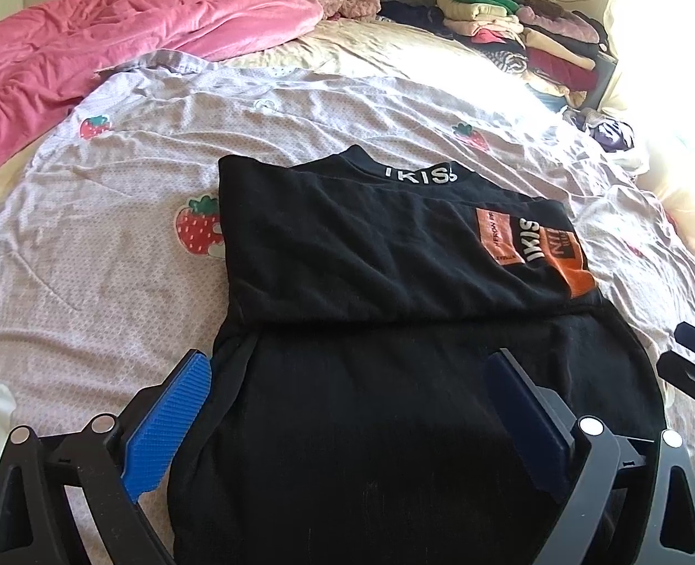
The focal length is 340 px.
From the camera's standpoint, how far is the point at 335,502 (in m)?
0.15

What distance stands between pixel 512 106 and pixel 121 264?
33.94 inches

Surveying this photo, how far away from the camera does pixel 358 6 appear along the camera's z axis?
3.891 ft

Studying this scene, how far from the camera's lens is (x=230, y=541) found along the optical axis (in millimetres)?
122

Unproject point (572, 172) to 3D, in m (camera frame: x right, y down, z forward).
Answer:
(0.389, -0.181, 0.468)

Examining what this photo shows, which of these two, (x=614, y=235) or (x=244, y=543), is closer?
(x=244, y=543)

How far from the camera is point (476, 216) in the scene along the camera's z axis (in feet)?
1.04

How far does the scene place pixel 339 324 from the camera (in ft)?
0.71

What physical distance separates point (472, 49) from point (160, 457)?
1.86 meters

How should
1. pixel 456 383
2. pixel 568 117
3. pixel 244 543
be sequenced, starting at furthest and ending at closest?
pixel 568 117 > pixel 456 383 > pixel 244 543

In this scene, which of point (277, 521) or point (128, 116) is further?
point (128, 116)

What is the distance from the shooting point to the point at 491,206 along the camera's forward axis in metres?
0.34

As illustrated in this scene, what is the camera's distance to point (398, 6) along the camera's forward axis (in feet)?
4.45

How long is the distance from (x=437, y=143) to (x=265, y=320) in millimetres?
361

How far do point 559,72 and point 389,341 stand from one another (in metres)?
1.93

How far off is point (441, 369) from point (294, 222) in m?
0.15

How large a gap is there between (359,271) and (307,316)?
0.167ft

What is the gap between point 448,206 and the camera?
31.2cm

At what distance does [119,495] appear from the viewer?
0.05m

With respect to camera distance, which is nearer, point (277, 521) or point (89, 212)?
point (277, 521)

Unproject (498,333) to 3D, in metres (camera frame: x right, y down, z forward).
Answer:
(0.117, 0.041, 0.244)

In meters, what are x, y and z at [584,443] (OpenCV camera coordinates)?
(0.057, 0.040, 0.061)

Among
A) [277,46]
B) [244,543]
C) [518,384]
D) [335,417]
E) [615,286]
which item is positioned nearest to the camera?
[518,384]
